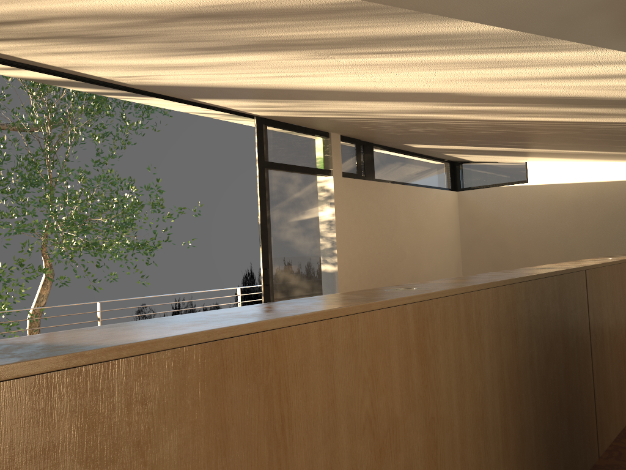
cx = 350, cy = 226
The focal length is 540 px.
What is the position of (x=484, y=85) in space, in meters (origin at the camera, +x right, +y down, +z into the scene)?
(0.81, -0.86, 3.29)

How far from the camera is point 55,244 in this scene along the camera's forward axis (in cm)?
773

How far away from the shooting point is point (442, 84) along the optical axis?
11.0 ft

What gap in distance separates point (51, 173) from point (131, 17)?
6.48m

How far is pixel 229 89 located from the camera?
4.03 meters

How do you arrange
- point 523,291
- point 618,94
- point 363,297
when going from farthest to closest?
1. point 618,94
2. point 523,291
3. point 363,297

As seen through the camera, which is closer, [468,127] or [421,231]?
[468,127]

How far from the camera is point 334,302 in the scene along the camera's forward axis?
1396 mm

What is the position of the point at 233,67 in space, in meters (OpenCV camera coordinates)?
(-0.72, -0.98, 3.30)

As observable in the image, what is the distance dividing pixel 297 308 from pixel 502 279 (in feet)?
3.31

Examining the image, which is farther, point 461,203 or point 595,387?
point 461,203

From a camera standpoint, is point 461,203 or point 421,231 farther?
point 461,203

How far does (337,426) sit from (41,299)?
9.65 m

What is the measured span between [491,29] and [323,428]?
5.91 feet

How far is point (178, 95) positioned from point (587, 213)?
5.41m

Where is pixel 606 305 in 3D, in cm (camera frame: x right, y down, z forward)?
(144, 44, 305)

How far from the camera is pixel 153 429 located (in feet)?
2.82

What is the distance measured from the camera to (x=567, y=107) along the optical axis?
3.76 m

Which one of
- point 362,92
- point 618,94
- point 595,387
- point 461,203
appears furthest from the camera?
point 461,203

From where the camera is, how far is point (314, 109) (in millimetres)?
4616

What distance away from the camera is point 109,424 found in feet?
2.64

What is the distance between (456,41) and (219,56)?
1.37 metres

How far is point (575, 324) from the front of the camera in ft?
8.49
